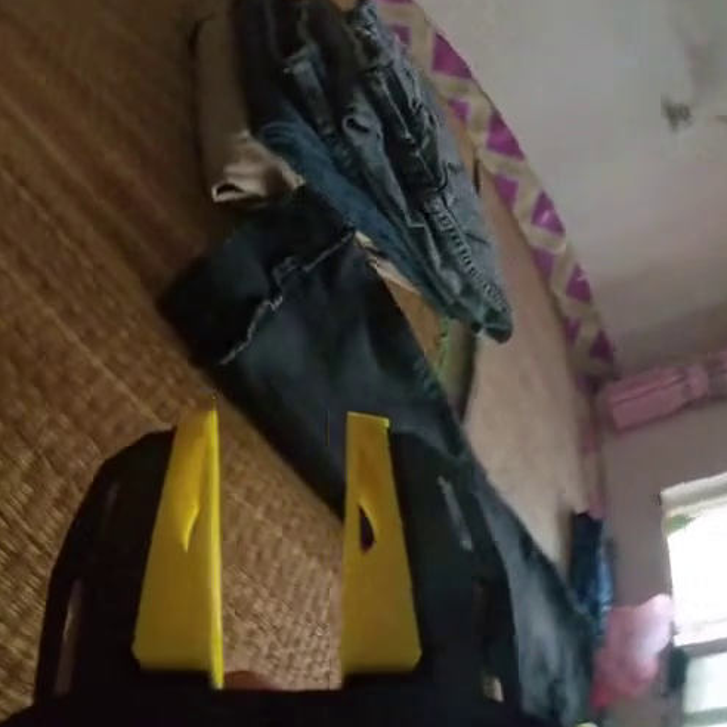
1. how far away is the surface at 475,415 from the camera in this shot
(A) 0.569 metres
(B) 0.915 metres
(A)
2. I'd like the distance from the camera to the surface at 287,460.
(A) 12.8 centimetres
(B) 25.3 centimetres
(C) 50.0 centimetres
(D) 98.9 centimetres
(B)
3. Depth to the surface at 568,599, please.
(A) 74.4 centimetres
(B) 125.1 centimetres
(A)
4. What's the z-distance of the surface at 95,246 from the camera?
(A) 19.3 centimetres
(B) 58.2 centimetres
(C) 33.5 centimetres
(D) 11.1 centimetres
(A)
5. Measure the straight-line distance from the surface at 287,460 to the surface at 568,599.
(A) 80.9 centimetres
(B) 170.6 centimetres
(A)
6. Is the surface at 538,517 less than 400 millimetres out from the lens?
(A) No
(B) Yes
(A)
